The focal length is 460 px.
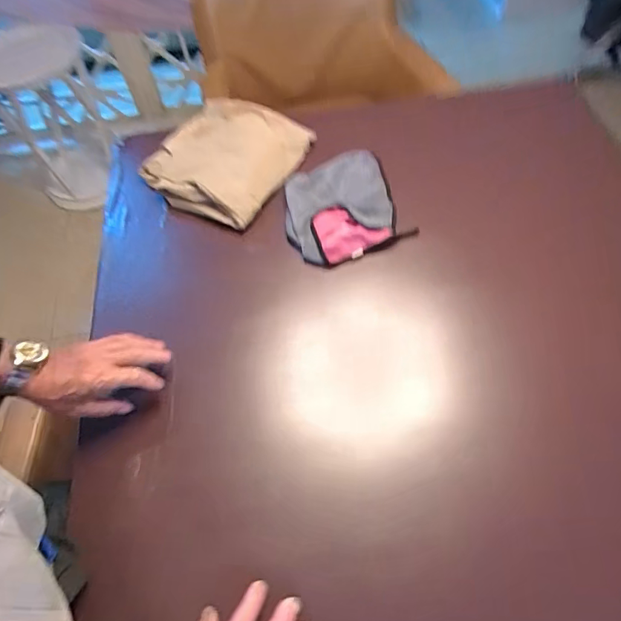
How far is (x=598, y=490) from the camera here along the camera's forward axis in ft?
2.001

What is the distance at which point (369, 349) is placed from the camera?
675 millimetres

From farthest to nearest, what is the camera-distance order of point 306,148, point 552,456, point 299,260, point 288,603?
point 306,148 > point 299,260 > point 552,456 > point 288,603

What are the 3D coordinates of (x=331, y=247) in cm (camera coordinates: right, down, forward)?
(3.4, -10.2, 75.0)

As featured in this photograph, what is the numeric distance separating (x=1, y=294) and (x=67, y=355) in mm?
1670

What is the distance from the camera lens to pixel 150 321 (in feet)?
2.342

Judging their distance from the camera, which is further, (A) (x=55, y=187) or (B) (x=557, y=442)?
(A) (x=55, y=187)

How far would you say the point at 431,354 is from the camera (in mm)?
682

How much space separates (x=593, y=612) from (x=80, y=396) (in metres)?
0.667

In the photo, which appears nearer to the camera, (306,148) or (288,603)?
(288,603)

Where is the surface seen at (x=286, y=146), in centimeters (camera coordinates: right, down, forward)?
(-4.7, -31.9, 90.4)

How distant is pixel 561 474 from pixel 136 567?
57.6cm

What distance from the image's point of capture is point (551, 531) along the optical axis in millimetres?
604

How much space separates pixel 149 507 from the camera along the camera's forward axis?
64.0cm

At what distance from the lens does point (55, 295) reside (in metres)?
1.932

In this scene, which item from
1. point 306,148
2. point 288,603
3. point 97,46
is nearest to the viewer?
point 288,603

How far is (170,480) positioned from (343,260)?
420 mm

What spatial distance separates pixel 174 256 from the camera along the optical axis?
804mm

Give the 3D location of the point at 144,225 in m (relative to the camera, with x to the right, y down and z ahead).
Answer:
(-0.299, -0.153, 0.839)

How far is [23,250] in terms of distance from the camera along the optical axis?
6.410 ft

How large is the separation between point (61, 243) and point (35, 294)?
23.5cm

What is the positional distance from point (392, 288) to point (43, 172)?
182.9cm
